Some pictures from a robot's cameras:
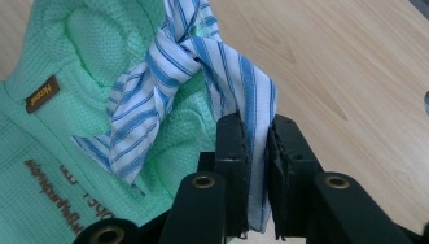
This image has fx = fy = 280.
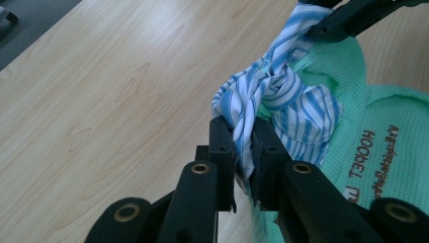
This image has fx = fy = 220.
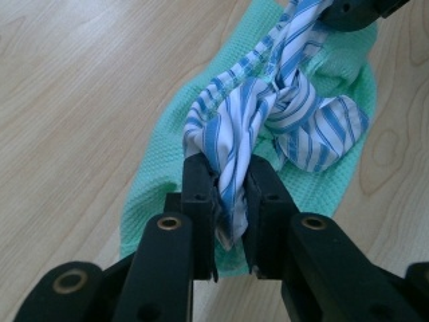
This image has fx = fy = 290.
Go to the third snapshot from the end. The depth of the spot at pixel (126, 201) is 15 centimeters.
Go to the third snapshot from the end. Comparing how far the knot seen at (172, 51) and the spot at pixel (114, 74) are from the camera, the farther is the spot at pixel (114, 74).
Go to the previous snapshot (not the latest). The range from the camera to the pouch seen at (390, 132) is 19 centimeters.
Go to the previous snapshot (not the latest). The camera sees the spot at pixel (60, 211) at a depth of 20 centimeters.
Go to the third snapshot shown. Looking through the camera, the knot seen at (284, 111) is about 10 centimeters away.
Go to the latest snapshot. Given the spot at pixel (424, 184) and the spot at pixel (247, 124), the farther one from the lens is the spot at pixel (424, 184).
